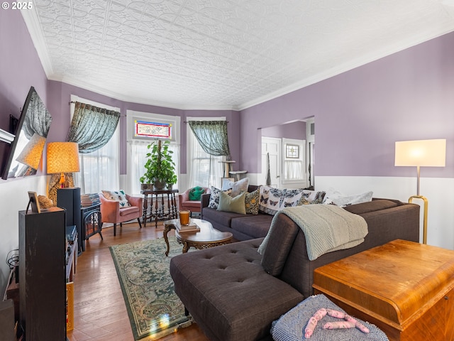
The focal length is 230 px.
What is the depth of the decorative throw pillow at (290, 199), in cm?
341.8
